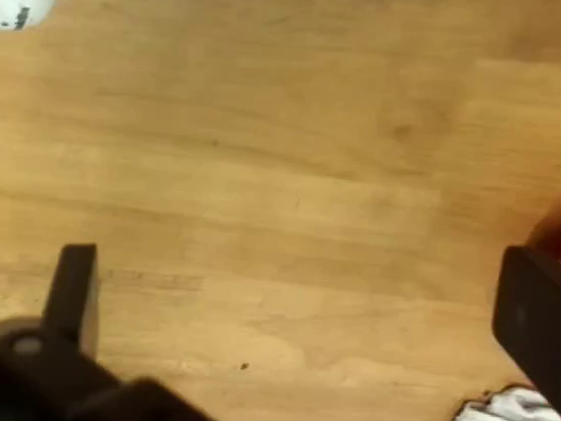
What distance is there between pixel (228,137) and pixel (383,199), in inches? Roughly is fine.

4 in.

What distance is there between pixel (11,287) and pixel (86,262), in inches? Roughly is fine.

12 in.

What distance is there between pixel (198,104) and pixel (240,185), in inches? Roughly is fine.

2 in.

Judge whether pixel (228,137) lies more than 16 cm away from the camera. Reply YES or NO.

YES.

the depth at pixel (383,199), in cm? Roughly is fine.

40 cm.

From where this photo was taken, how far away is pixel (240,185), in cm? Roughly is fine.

38 cm.

